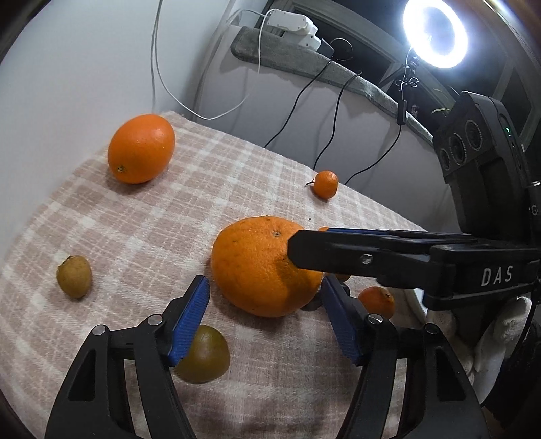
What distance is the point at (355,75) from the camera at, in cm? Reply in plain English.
It's 33.7 cm away.
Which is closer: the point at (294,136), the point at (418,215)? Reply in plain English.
Pretty sure it's the point at (294,136).
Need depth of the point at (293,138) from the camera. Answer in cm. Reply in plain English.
I'd say 47.7 cm.
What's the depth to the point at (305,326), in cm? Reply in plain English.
14.3 cm or so.
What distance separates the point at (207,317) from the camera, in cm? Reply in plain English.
12.2 cm, roughly.
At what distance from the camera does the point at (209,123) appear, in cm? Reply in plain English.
The point at (209,123) sits about 46.4 cm away.
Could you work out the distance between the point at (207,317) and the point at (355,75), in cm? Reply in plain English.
I'd say 49.9 cm.
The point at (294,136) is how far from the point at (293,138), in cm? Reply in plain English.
~0.6 cm
